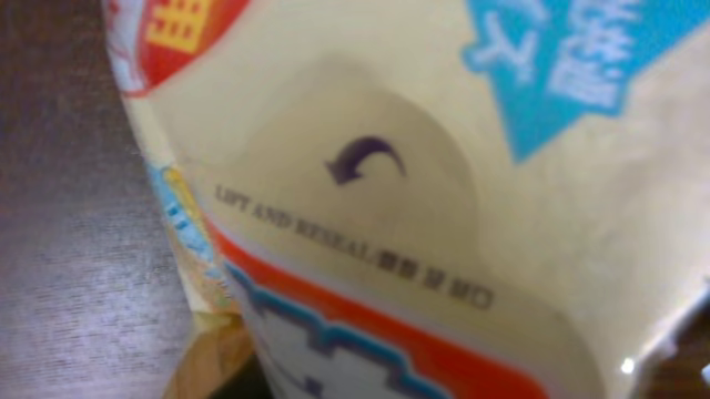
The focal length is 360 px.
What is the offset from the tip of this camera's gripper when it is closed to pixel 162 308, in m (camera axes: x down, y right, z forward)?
(0.004, -0.066, 0.030)

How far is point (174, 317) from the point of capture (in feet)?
0.416

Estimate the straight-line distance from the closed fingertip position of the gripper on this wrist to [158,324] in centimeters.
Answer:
7.8

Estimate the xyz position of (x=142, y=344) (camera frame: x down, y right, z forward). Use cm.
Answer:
(5.4, -7.8, 13.2)

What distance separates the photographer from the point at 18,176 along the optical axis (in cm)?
10.5

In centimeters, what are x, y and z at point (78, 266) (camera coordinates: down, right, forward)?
(2.3, -9.1, 11.8)

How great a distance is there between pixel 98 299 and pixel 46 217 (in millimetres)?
33

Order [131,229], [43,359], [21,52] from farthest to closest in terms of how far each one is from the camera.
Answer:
1. [43,359]
2. [131,229]
3. [21,52]

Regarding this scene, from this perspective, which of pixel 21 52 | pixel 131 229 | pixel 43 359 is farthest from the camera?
pixel 43 359

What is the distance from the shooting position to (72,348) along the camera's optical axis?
13.4cm

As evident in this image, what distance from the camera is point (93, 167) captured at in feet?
0.339

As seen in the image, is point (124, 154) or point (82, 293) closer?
point (124, 154)

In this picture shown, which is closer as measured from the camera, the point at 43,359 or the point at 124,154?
the point at 124,154

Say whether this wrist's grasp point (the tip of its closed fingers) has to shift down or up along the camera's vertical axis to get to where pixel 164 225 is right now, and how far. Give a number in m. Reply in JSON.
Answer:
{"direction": "up", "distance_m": 0.027}

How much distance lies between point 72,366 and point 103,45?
0.123 m

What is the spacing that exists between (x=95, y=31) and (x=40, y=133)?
0.035m

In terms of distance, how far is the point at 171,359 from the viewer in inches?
5.34

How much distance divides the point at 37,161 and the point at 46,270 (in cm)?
4.0

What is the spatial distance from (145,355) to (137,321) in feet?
0.054

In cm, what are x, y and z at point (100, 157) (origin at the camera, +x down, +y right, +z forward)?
(-1.2, -7.2, 10.2)

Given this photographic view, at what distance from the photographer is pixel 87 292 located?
0.402 feet

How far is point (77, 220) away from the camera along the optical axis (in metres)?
0.111

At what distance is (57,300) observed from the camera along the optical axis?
12.4 cm

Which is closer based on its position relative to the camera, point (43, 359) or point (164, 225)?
point (164, 225)

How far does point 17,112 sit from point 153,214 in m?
0.043

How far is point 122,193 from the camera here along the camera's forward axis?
10.7 centimetres
